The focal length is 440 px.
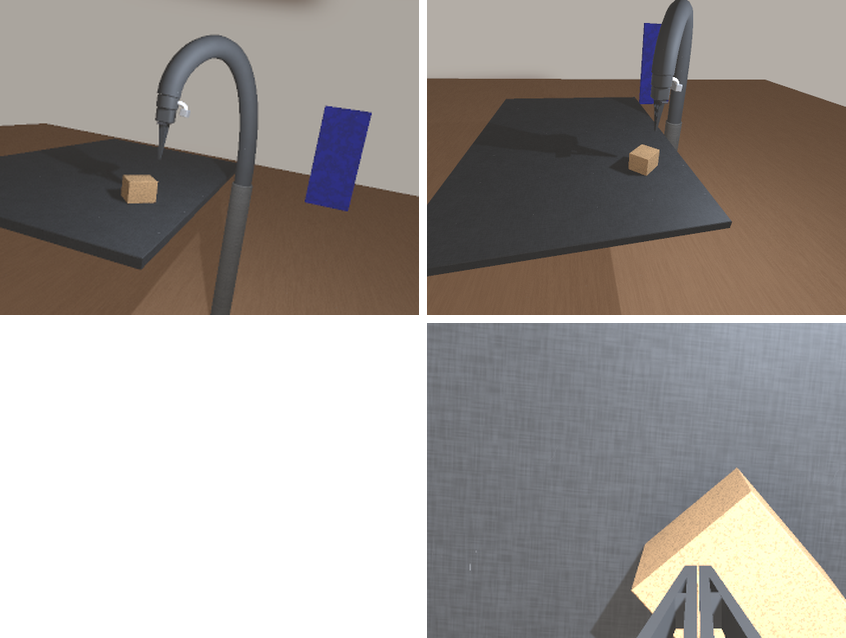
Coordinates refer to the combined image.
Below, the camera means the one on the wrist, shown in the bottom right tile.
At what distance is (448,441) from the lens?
0.306m

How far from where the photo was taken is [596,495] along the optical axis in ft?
0.988

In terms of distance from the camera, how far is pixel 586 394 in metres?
0.289

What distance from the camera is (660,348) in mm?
277

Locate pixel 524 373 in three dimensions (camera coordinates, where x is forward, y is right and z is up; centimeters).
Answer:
(29.1, -7.0, 6.9)

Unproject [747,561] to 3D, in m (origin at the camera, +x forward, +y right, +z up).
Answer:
(0.224, 0.056, -0.041)

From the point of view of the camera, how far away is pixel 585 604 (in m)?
0.317

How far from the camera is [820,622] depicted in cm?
22.6

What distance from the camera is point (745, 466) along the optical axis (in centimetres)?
28.5

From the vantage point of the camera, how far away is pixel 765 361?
0.887 feet

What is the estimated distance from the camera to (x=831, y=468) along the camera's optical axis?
0.279 m

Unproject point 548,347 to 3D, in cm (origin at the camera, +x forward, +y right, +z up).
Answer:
(28.6, -5.5, 8.5)
